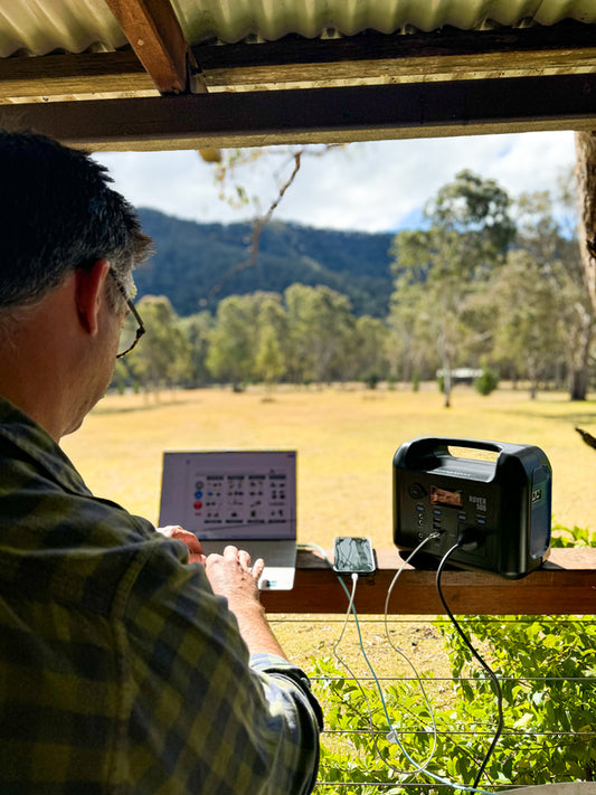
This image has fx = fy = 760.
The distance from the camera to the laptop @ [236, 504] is 1.6 meters.
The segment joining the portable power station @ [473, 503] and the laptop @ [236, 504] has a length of 0.5 meters.
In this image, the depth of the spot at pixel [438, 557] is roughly 1.5 meters.
